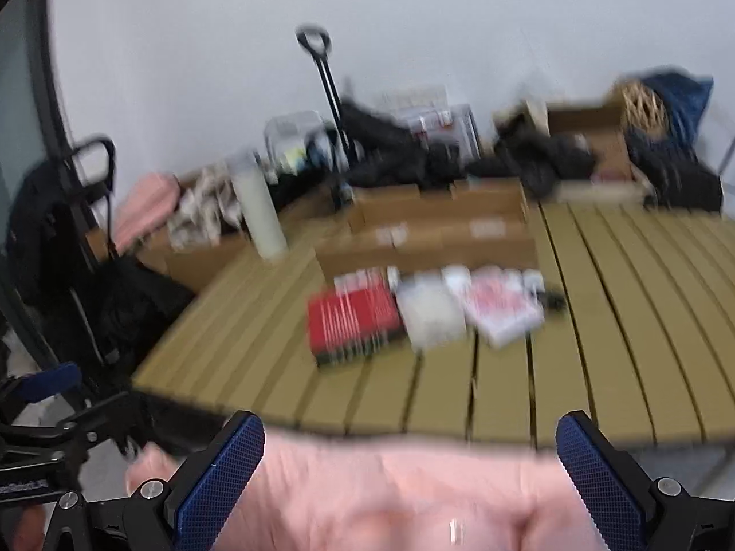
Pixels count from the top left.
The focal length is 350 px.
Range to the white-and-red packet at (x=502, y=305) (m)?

~0.397m

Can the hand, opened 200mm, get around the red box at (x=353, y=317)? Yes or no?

yes

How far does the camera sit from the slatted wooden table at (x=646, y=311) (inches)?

~14.5in

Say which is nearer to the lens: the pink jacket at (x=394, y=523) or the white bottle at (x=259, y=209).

the pink jacket

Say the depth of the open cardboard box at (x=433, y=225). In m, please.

~0.631m

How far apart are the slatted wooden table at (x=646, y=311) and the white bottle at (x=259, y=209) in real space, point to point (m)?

~0.652m

